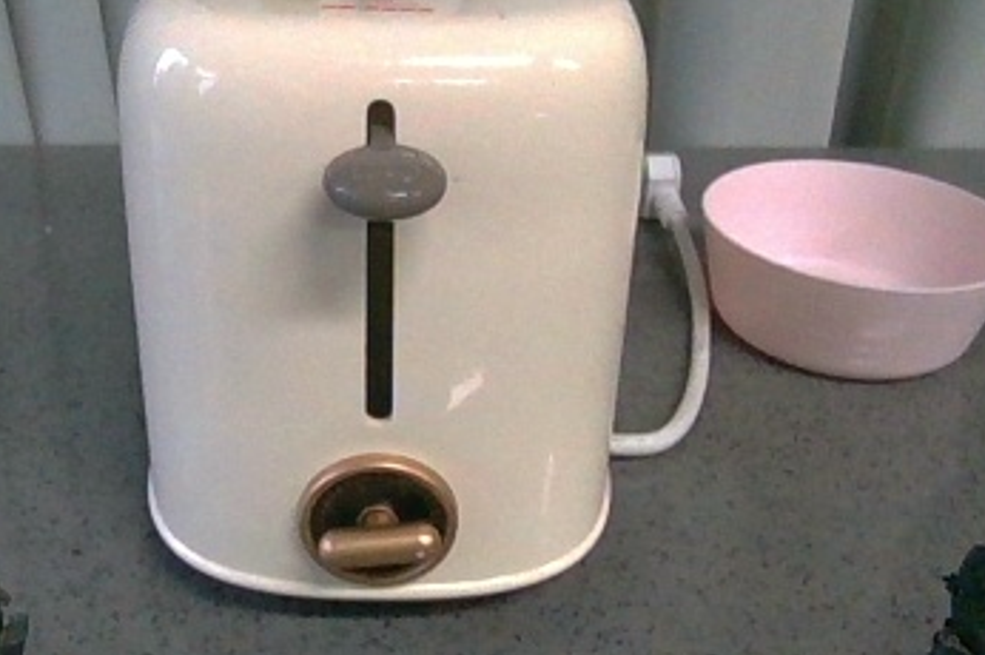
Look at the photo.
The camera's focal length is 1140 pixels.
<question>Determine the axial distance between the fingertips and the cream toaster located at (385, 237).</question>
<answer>13.4 cm.</answer>
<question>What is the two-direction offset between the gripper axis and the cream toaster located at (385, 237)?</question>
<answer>Left: 0.2 cm, then down: 3.2 cm.</answer>
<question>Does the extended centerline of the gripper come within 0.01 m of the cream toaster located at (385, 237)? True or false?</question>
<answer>False.</answer>
